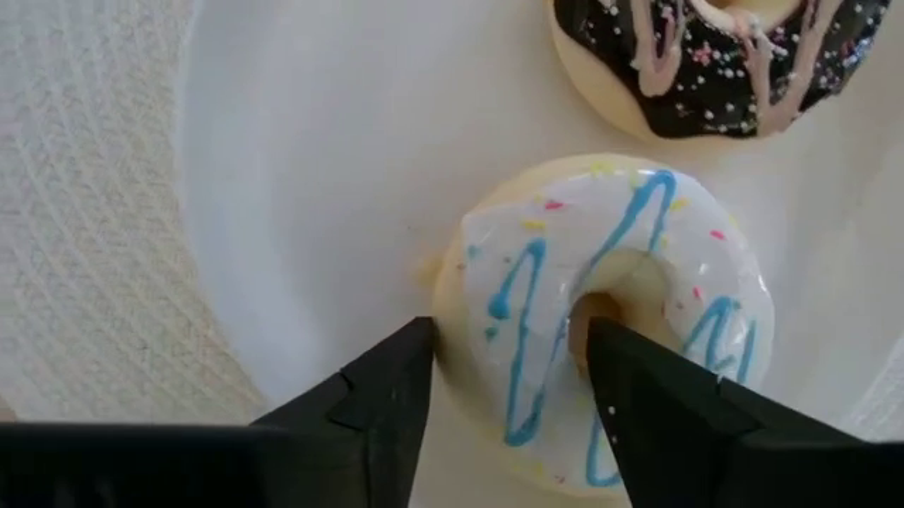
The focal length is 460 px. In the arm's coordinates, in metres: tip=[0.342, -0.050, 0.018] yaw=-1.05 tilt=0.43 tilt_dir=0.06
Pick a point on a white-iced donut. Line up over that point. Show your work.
White-iced donut: at (608, 305)
Where the gripper would land: (498, 338)
Gap right in the image: about 0.027 m
Gap up in the image: about 0.009 m
Image right, in the arm's axes = (cos(yaw), sin(yaw)) = (cos(-1.05), sin(-1.05)) = (0.498, -0.867)
Image up, in the arm's axes = (-sin(yaw), cos(yaw)) = (0.867, 0.498)
Move = gap right * image right + gap up * image up = 0.027 * (0.498, -0.867) + 0.009 * (0.867, 0.498) = (0.021, -0.019) m
Goal = tip + move = (0.342, -0.050) + (0.021, -0.019) = (0.363, -0.069) m
Distance to move = sqrt(0.021^2 + (-0.019)^2) = 0.028 m
Lined up to begin with (within 0.02 m)? 0.028 >= 0.02, so no
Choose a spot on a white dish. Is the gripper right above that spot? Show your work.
White dish: at (312, 212)
Where the gripper would land: (498, 338)
Gap right in the image: about -0.044 m
Gap up in the image: about 0.031 m
Image right, in the arm's axes = (cos(yaw), sin(yaw)) = (cos(-1.05), sin(-1.05)) = (0.498, -0.867)
Image up, in the arm's axes = (-sin(yaw), cos(yaw)) = (0.867, 0.498)
Move = gap right * image right + gap up * image up = -0.044 * (0.498, -0.867) + 0.031 * (0.867, 0.498) = (0.005, 0.054) m
Goal = tip + move = (0.342, -0.050) + (0.005, 0.054) = (0.347, 0.004) m
Distance to move = sqrt(0.005^2 + 0.054^2) = 0.054 m
Lined up (within 0.02 m)? 0.054 >= 0.02, so no
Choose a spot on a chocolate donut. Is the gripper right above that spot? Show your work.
Chocolate donut: at (708, 57)
Where the gripper would land: (498, 338)
Gap right in the image: about 0.044 m
Gap up in the image: about 0.065 m
Image right, in the arm's axes = (cos(yaw), sin(yaw)) = (cos(-1.05), sin(-1.05)) = (0.498, -0.867)
Image up, in the arm's axes = (-sin(yaw), cos(yaw)) = (0.867, 0.498)
Move = gap right * image right + gap up * image up = 0.044 * (0.498, -0.867) + 0.065 * (0.867, 0.498) = (0.078, -0.006) m
Goal = tip + move = (0.342, -0.050) + (0.078, -0.006) = (0.420, -0.056) m
Distance to move = sqrt(0.078^2 + (-0.006)^2) = 0.078 m
Lined up (within 0.02 m)? 0.078 >= 0.02, so no
